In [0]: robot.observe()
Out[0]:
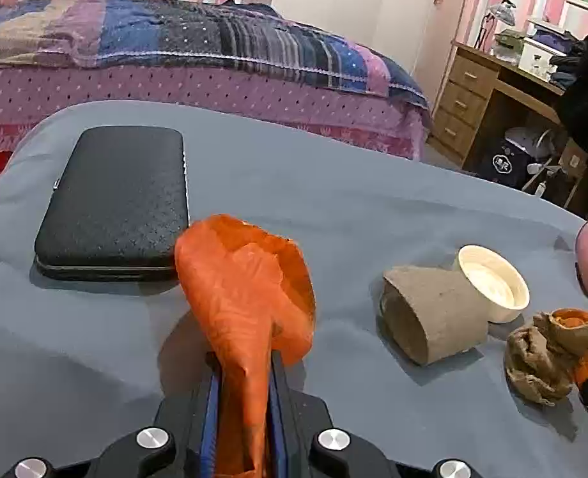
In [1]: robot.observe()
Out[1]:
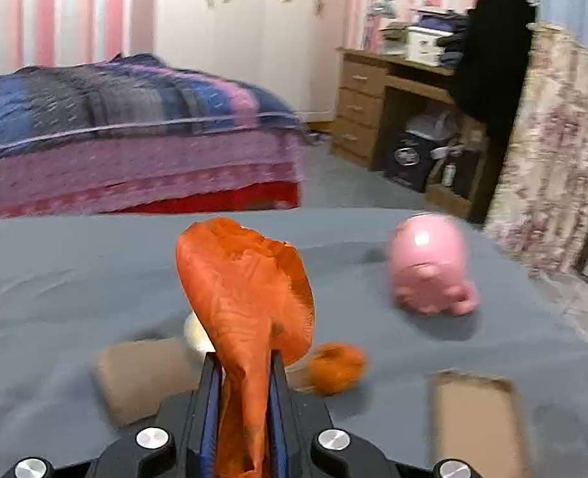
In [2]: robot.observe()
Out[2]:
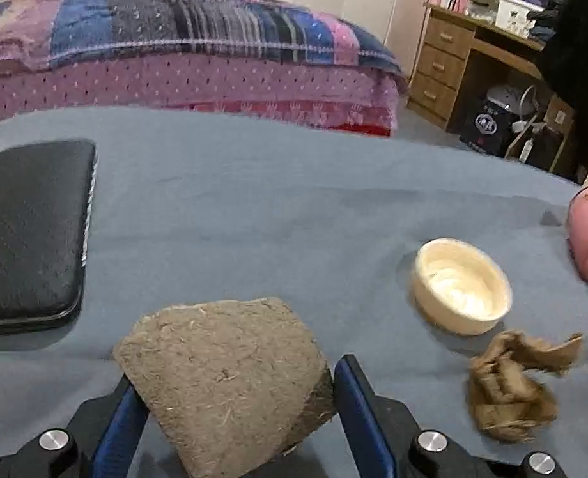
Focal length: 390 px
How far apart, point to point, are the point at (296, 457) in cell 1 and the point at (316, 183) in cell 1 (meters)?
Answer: 2.096 m.
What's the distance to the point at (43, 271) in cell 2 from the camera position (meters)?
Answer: 0.152 m.
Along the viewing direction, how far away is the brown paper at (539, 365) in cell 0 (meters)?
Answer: 0.178 m.
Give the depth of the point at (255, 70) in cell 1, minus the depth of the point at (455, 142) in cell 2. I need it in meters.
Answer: 0.531 m.
